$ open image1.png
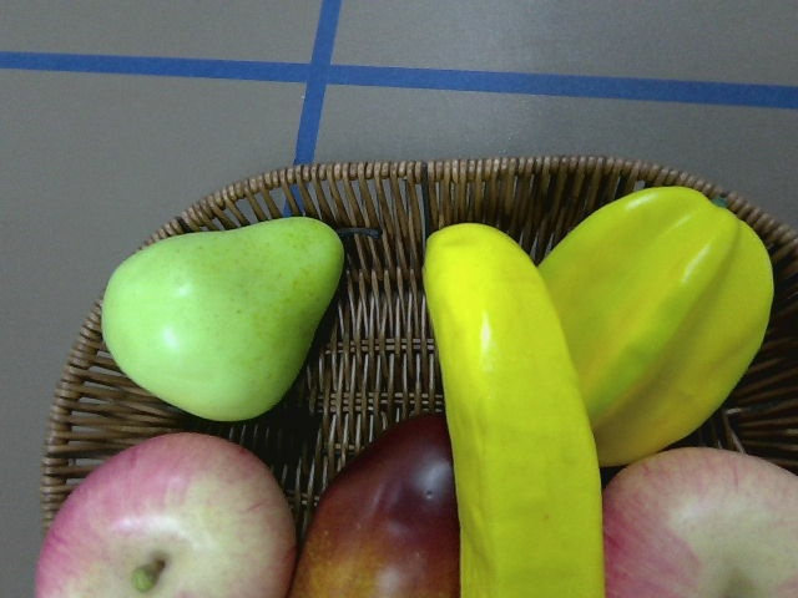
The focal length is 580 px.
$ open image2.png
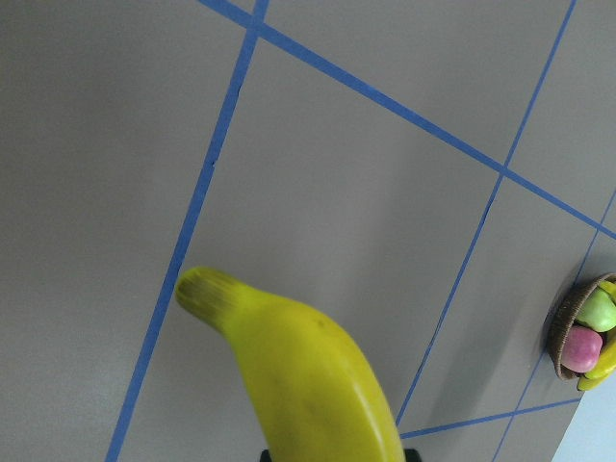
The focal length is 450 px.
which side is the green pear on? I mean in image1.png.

left

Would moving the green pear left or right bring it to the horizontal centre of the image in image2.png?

left

